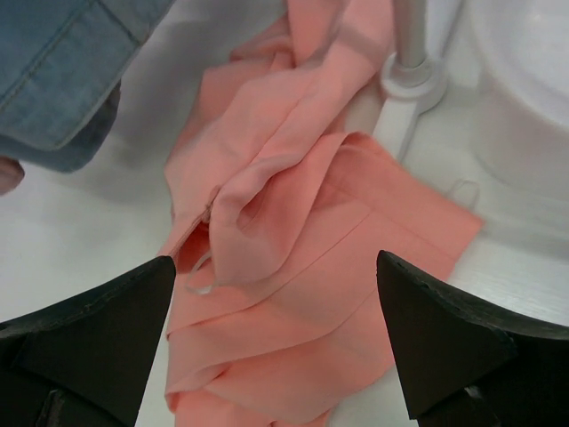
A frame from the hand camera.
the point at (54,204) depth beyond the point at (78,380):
35.8 cm.
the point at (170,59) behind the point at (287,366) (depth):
18.9 cm.
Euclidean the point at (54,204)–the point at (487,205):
48.3 cm.
